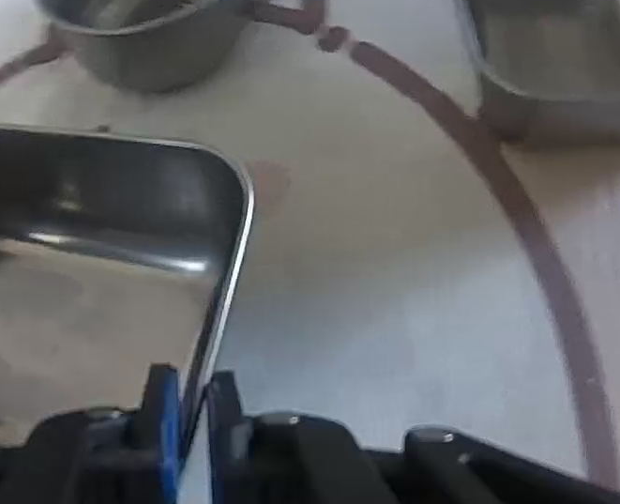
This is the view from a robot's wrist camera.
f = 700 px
What's the camera depth reading for point (78, 454) in m? Answer in JSON.
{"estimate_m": 0.082}
What's the additional depth of point (515, 129) compared with point (67, 455) in m? Answer in JSON.
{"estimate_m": 0.149}
For this photo, is point (229, 62) or point (112, 145) closer to the camera? Answer in JSON.
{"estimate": "point (112, 145)"}
Hey, which is nearer the camera, point (606, 49) or point (64, 345)? Answer in JSON.
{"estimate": "point (64, 345)"}
Can you measure point (67, 455) to point (112, 145) in m? Answer in JSON.
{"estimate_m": 0.119}
